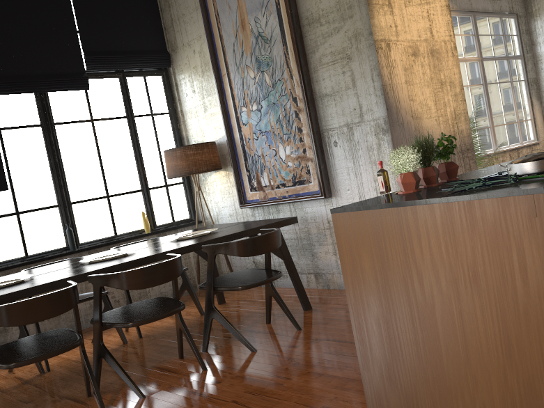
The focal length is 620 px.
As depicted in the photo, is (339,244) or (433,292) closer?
(433,292)

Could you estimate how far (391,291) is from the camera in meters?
3.23

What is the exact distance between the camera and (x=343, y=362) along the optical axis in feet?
15.4

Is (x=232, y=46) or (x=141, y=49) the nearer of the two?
(x=232, y=46)

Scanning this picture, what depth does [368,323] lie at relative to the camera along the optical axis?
11.1 ft

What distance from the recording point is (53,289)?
4.89m

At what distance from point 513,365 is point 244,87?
574 centimetres

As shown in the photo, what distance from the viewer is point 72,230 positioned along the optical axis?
26.2ft

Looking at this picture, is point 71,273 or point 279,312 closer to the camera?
point 71,273

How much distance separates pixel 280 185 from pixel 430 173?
4.08 meters

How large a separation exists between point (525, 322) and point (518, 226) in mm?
431

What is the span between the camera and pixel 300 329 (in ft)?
19.1

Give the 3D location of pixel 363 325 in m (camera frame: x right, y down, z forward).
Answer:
(0.51, 0.68, 3.43)

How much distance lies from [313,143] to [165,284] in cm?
317

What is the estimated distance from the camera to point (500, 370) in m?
2.82

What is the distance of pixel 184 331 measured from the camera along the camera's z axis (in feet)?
17.8

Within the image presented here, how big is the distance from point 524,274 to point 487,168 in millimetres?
1925

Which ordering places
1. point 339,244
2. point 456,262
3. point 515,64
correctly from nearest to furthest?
point 456,262 < point 339,244 < point 515,64

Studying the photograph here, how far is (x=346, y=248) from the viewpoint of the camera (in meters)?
3.42

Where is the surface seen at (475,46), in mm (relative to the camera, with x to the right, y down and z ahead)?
(4845, -3741, 14545)

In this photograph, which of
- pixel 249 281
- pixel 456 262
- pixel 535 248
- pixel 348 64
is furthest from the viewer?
pixel 348 64

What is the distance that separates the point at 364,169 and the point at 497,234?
400 cm

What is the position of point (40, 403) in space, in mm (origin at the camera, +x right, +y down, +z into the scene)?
(-1915, 1650, 5173)
